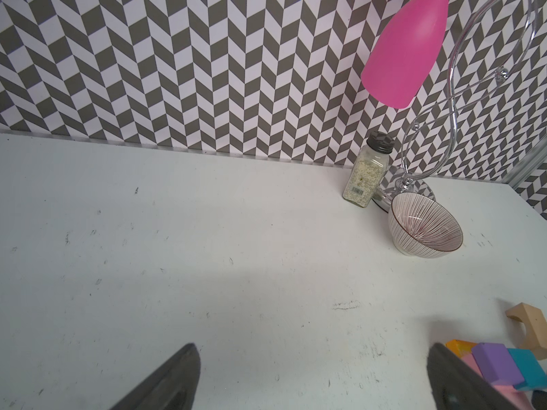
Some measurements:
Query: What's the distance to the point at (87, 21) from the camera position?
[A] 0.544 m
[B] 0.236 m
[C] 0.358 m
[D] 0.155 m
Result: C
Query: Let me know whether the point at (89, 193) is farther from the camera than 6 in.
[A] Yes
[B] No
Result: A
